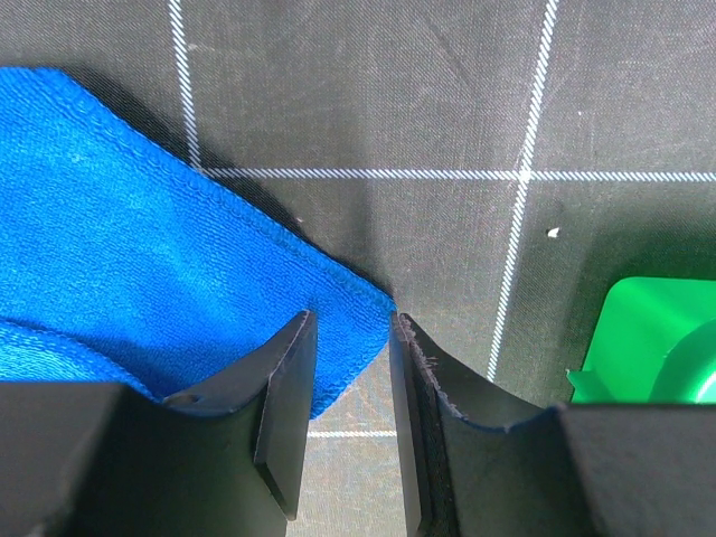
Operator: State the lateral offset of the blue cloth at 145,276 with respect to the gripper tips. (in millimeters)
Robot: Looks like 69 millimeters to the left.
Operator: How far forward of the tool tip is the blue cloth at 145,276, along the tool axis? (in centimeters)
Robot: Estimated 1 centimeter.
